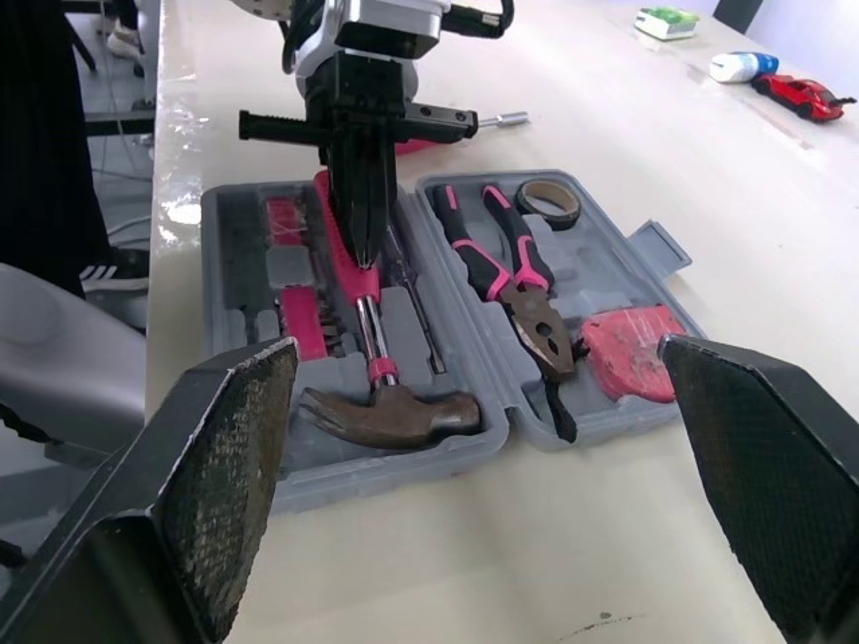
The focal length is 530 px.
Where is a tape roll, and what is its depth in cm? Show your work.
Location: (548, 200)
Edge pixels: (520, 185), (577, 217)
Apparent size = sqrt((577 - 520)^2 + (217 - 185)^2) = 65 px
Physical size: about 4.3 cm
Distance from the camera = focal length * physical size / apparent size = 530 * 4.3 / 65 = 35.1 cm
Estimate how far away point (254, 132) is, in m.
0.266
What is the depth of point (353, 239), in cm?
25.3
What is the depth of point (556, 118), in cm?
46.1
